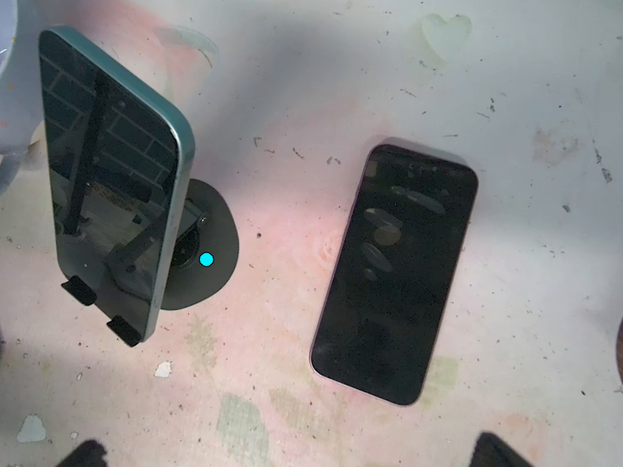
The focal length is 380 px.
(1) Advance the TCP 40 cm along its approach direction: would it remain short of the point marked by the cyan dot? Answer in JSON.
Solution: {"result": false}
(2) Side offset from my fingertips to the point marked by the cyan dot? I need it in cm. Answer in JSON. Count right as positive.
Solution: {"right_cm": -4.9}
